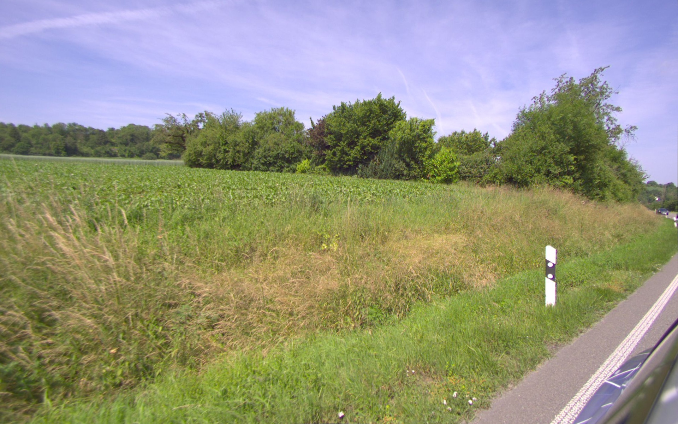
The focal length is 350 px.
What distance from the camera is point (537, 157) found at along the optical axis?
2342 cm

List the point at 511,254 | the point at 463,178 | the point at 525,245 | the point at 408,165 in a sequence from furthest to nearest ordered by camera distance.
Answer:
1. the point at 408,165
2. the point at 463,178
3. the point at 525,245
4. the point at 511,254

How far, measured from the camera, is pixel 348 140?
30769mm

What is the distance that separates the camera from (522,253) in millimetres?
8855

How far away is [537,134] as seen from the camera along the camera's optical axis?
81.9 ft

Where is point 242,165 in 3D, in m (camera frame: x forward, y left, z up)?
(37.69, 9.92, 4.44)

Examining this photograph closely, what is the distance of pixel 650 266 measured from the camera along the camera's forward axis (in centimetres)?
884

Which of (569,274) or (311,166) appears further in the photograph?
(311,166)

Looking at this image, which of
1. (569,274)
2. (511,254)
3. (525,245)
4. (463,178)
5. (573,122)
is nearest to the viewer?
(569,274)

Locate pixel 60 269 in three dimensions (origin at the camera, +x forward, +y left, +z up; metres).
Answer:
(3.44, 2.69, -0.58)

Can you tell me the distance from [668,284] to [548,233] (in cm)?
421

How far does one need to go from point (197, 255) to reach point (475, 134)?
40876mm

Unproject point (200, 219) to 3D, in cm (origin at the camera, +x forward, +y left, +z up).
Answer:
(654, 250, -21)

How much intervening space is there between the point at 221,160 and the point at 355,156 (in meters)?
16.6

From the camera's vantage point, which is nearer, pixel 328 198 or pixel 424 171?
pixel 328 198

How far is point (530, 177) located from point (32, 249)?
25.3 m

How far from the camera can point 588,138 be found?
22922mm

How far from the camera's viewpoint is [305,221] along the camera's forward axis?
7.40 metres

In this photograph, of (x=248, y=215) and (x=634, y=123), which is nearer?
(x=248, y=215)

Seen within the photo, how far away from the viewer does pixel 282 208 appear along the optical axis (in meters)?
7.77

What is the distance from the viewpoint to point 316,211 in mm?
8595

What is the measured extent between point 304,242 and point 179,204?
9.52ft

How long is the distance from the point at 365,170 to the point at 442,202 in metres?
18.1
